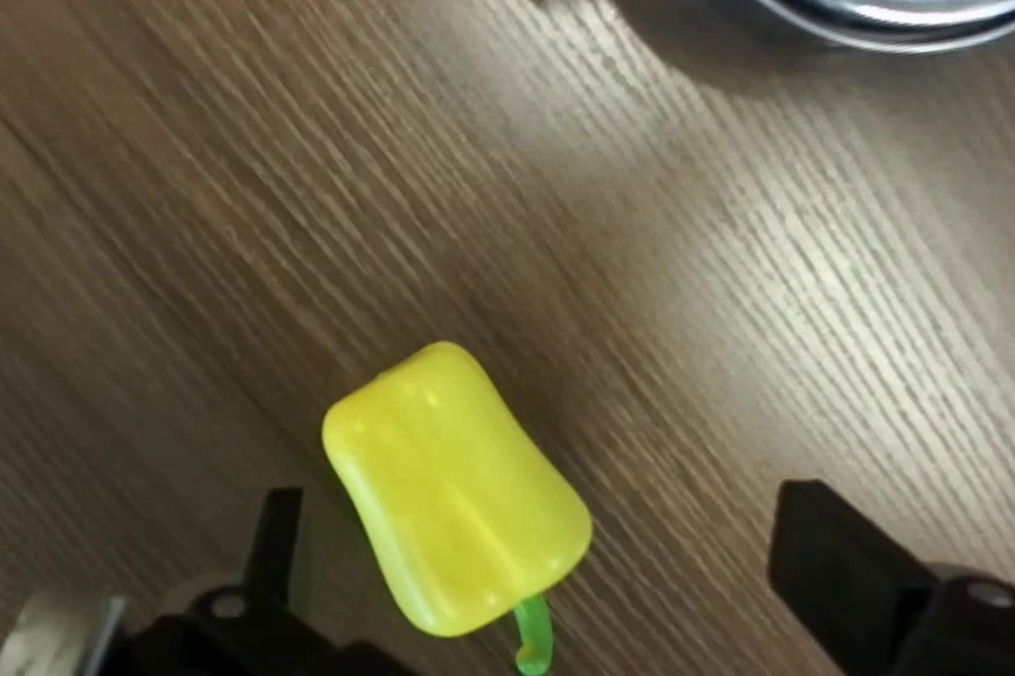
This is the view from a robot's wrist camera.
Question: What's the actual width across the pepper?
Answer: 4.3 centimeters

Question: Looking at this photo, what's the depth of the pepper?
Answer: 17.5 centimeters

